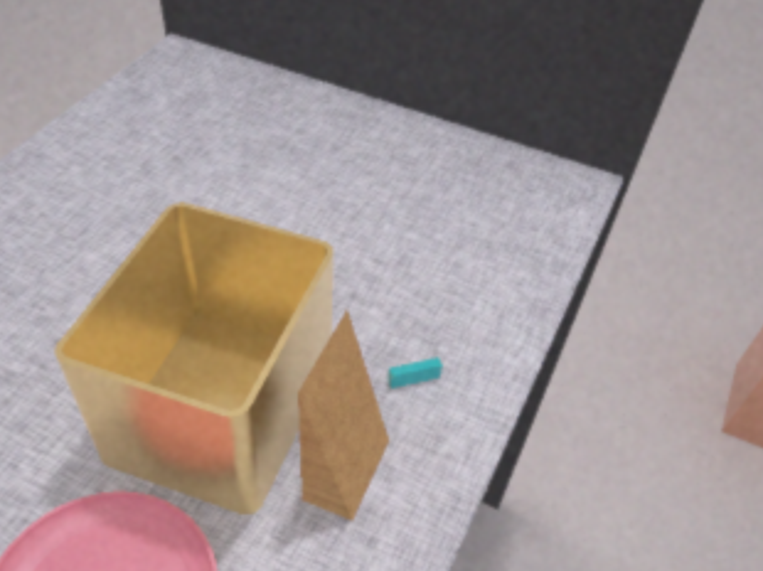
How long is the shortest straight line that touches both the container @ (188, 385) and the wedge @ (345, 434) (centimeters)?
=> approximately 3.1 centimeters
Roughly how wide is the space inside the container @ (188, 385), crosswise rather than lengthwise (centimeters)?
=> approximately 15.3 centimeters
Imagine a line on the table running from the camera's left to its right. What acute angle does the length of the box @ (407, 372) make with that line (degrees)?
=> approximately 18°
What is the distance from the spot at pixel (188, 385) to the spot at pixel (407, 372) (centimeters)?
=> approximately 21.9 centimeters
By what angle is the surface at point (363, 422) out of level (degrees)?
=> approximately 73°
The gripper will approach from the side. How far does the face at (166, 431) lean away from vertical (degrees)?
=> approximately 0°
